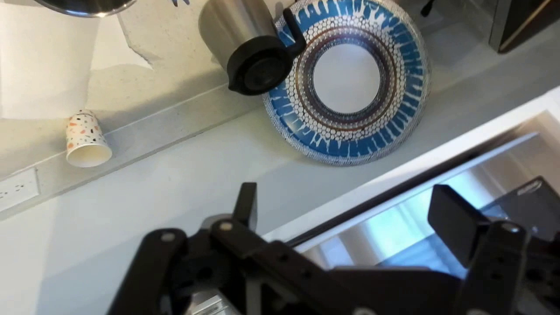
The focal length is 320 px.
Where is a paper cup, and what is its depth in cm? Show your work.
Pixel: (88, 150)
Edges: (71, 117), (94, 166)
Apparent size = sqrt((94 - 71)^2 + (166 - 117)^2) = 54 px
Actual size ≈ 11.7 cm
Distance from the camera = focal length * actual size / apparent size = 320 * 11.7 / 54 = 69.3 cm
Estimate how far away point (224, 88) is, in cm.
87.6
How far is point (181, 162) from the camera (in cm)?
80.9
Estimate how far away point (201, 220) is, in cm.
75.3
